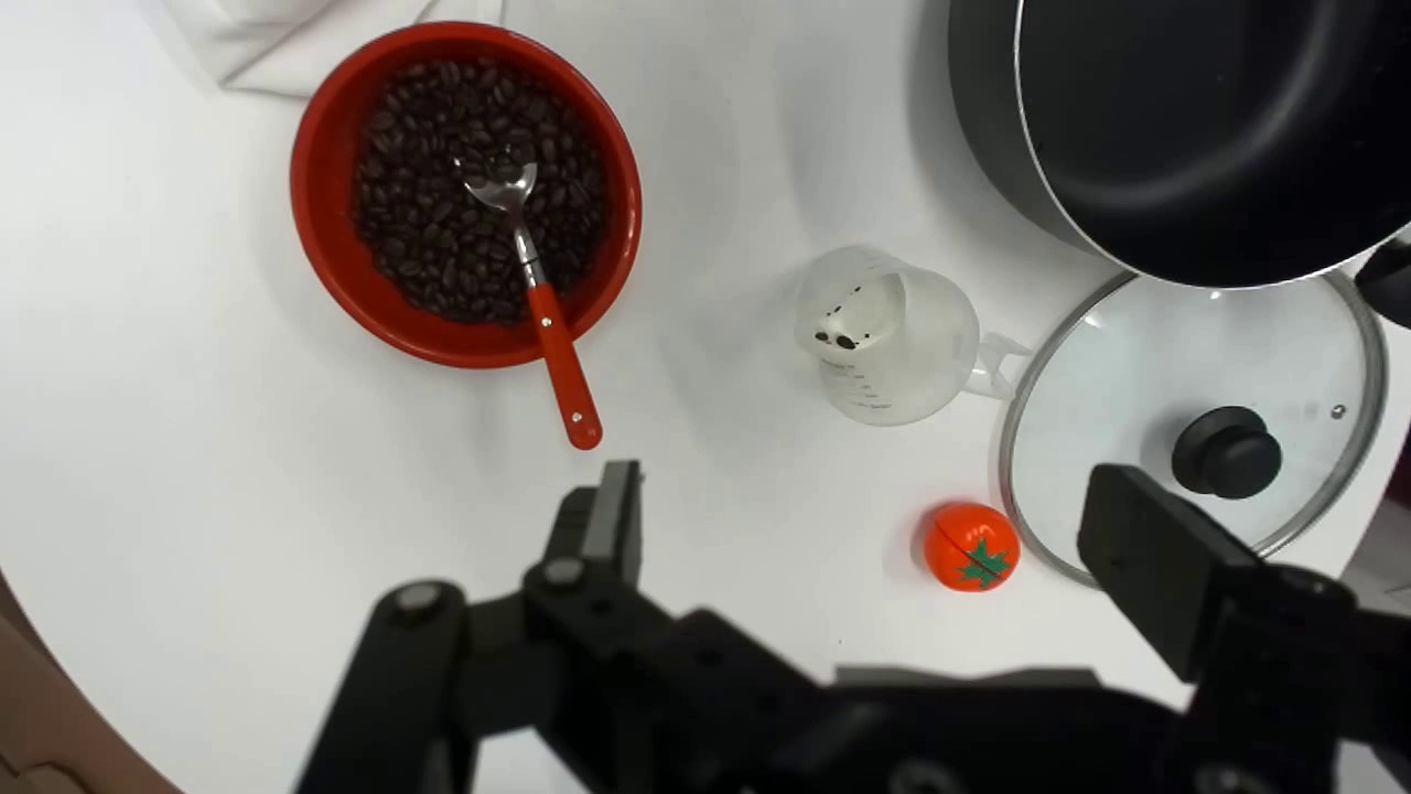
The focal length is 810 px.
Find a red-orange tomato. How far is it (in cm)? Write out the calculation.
Pixel: (972, 549)
Edge pixels: (921, 546), (1020, 546)
Size in pixels = 1020 - 921 = 99 px
Actual size ≈ 6.1 cm
Distance from the camera = focal length · actual size / size in pixels = 810 · 6.1 / 99 = 49.9 cm
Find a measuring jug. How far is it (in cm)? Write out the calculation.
Pixel: (883, 353)
Edge pixels: (873, 423), (935, 272)
Size in pixels = √((935 - 873)² + (423 - 272)²) = 163 px
Actual size ≈ 8.4 cm
Distance from the camera = focal length · actual size / size in pixels = 810 · 8.4 / 163 = 41.7 cm
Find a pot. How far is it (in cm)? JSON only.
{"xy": [986, 145], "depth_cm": 40.2}
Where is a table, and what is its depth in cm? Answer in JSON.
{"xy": [760, 539], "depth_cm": 54.3}
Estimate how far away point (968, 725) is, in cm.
9.0
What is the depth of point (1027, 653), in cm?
60.3
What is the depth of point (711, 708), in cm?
8.4
